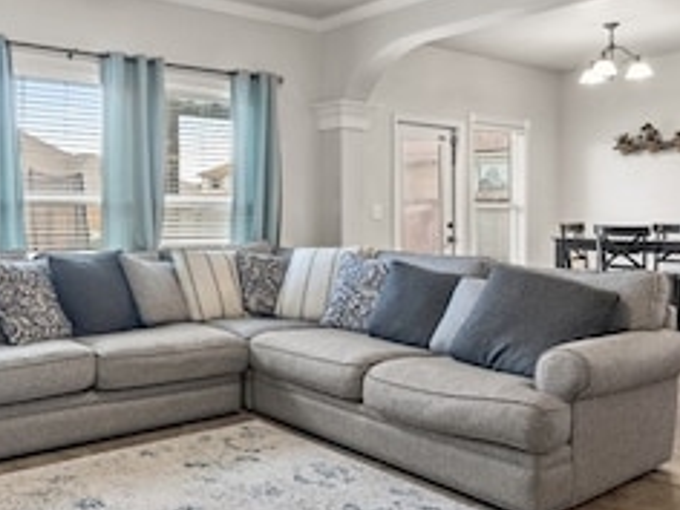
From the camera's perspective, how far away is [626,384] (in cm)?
313

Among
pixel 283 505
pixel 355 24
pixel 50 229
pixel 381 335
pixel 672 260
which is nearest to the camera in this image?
pixel 283 505

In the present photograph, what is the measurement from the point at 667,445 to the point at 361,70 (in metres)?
3.54

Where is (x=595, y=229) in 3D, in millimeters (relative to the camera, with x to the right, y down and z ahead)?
(2463, -289, 7736)

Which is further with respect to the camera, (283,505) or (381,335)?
(381,335)

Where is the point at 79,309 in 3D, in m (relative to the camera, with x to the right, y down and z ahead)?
(-1.46, 0.29, 3.93)

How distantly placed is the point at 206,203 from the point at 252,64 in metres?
1.17

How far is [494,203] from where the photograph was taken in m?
8.31

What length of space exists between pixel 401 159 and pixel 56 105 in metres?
3.42

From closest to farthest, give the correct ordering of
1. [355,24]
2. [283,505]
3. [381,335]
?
1. [283,505]
2. [381,335]
3. [355,24]

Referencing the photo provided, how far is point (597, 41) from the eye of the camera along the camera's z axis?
729 cm

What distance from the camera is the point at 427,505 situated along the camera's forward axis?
3025 millimetres

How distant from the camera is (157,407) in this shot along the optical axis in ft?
12.4

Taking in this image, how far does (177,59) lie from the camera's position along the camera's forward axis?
5215 mm

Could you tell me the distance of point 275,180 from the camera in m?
5.70

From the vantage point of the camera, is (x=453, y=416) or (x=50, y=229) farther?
(x=50, y=229)

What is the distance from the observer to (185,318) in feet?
14.5

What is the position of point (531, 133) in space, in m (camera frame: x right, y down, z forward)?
(2.04, -1.37, 8.42)

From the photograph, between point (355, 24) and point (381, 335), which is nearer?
point (381, 335)

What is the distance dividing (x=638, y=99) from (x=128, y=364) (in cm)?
667

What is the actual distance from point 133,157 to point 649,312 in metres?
3.24

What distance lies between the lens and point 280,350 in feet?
12.7

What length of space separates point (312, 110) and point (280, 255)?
65.8 inches
